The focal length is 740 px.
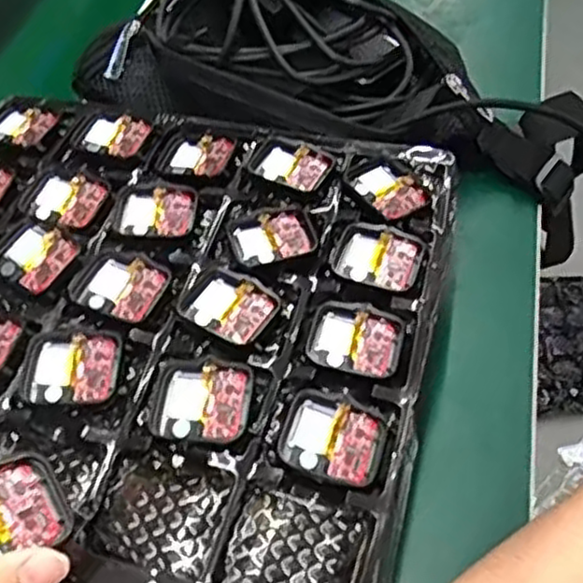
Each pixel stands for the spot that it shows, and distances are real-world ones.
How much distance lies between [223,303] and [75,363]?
0.073 meters

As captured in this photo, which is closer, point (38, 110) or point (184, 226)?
point (184, 226)

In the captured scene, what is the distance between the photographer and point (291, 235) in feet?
1.240

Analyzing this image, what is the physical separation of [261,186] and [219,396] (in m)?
0.132

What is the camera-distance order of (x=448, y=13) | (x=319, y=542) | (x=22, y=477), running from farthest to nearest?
1. (x=448, y=13)
2. (x=319, y=542)
3. (x=22, y=477)

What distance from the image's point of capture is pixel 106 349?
0.339 m

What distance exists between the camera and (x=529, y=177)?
0.473 meters

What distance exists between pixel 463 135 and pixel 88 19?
4.054ft

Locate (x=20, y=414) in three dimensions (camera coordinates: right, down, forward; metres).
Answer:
(-0.119, 0.054, 0.328)

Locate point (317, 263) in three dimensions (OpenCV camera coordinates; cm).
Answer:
(1.3, -1.4, 36.6)

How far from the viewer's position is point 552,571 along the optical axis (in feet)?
0.929

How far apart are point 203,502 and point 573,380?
3.341ft

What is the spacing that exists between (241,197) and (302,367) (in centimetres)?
11.5

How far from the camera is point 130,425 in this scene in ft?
1.048

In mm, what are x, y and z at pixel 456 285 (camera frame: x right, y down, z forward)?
(98, -4, 435)

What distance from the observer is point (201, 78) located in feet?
1.457

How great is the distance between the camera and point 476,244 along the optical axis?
18.25 inches

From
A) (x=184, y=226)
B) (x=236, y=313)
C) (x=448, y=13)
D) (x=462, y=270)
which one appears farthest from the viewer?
(x=448, y=13)

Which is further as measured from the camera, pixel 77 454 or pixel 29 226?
pixel 29 226

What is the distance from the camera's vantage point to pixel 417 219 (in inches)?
14.84

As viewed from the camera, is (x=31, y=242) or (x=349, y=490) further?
(x=31, y=242)

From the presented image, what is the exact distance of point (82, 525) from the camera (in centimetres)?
29.6

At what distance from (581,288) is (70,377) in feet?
3.690
